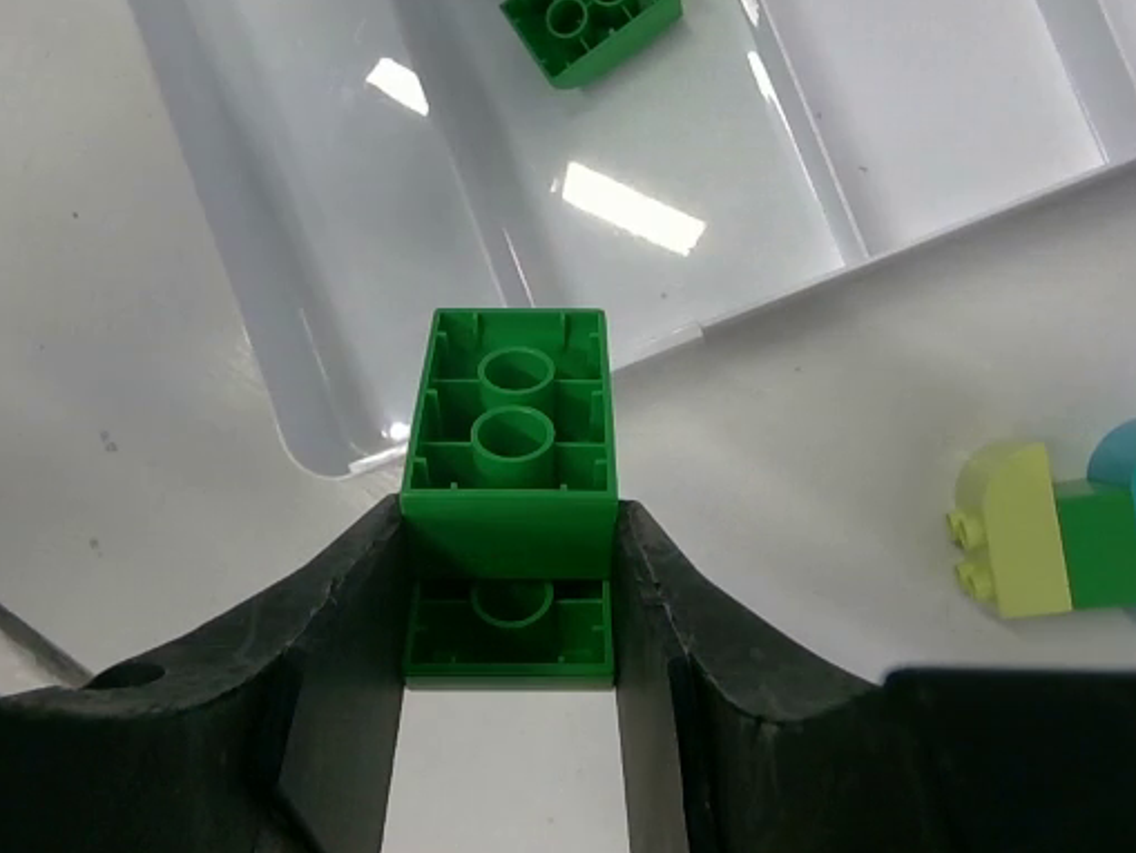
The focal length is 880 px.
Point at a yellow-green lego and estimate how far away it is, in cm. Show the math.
Pixel: (1005, 528)
Edges: (992, 446), (1019, 618)
Size in the image = sqrt((1019 - 992)^2 + (618 - 446)^2) = 174 px
Actual size: about 5.0 cm
Depth = focal length * actual size / size in the image = 880 * 5.0 / 174 = 25.3 cm
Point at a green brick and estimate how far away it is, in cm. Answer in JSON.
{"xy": [594, 12], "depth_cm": 27.6}
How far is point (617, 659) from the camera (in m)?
0.127
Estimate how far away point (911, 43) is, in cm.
27.3
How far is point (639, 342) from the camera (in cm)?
29.3
